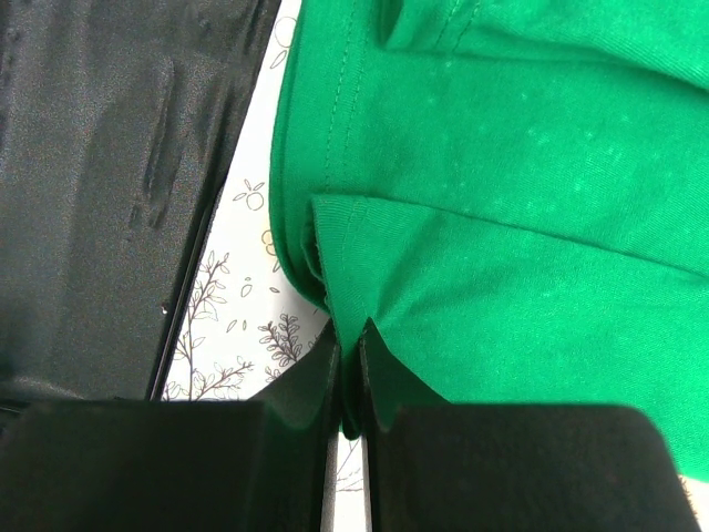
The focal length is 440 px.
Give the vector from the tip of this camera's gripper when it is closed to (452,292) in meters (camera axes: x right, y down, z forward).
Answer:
(0.035, -0.012, 0.001)

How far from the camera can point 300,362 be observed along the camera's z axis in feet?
0.336

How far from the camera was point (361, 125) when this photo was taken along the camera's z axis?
138mm

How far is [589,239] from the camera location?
0.509ft

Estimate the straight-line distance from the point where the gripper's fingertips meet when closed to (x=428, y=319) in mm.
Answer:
27

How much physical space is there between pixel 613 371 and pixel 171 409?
183 millimetres

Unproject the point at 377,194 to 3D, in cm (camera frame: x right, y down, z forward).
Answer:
(0.7, -2.5, 14.3)

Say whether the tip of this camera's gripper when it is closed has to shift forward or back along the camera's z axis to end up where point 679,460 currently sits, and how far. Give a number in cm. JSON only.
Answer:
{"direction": "forward", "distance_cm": 3.9}

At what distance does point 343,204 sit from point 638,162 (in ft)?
0.345

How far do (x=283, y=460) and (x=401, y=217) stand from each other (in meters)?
0.108

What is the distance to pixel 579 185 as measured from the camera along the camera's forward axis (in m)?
0.151

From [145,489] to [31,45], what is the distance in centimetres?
14.5

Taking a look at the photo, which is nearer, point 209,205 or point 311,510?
point 311,510

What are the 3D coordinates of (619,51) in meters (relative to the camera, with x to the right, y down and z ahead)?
(0.082, -0.068, 0.134)

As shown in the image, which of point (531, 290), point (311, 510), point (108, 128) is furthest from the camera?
point (531, 290)

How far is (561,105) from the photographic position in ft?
0.469

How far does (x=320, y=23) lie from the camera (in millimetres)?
129

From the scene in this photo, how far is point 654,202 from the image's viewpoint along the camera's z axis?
15.5 centimetres

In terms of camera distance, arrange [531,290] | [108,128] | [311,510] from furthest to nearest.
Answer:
[531,290]
[108,128]
[311,510]

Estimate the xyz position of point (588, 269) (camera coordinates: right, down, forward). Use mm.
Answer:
(84, 0, 155)

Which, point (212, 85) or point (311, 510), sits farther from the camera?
point (212, 85)

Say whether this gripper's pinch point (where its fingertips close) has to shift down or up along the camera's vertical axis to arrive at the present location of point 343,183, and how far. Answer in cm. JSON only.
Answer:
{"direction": "up", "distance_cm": 4.7}

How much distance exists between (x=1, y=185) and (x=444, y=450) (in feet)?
0.517

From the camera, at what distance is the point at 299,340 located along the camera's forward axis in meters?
0.157

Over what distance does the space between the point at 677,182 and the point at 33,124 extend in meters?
0.213

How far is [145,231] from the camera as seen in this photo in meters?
0.141
